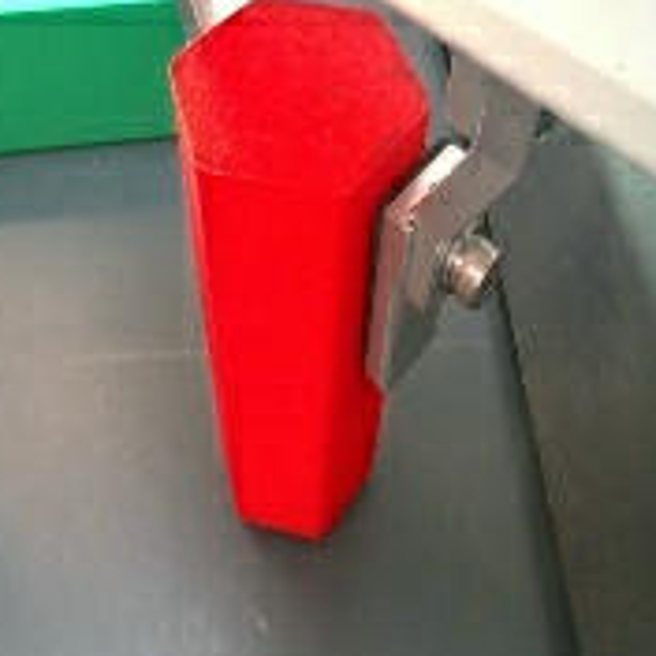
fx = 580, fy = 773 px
I want to know how far pixel (337, 303) is from the camera. -> 5in
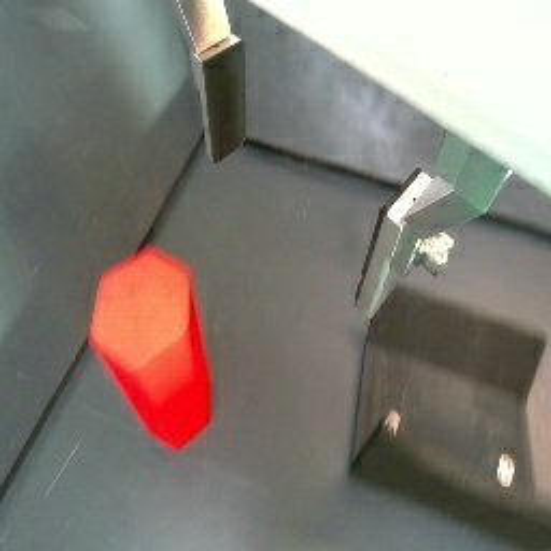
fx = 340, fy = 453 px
I want to know how far pixel (78, 108) is from the camera. -> 11in
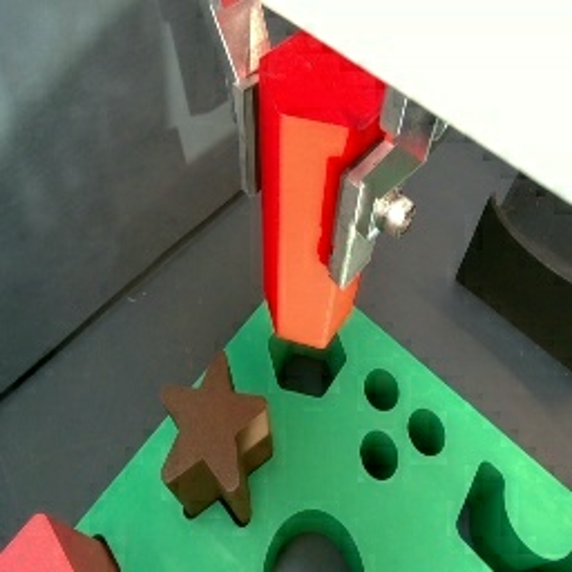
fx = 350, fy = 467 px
I want to know how far pixel (526, 532) is from the camera. -> 7in
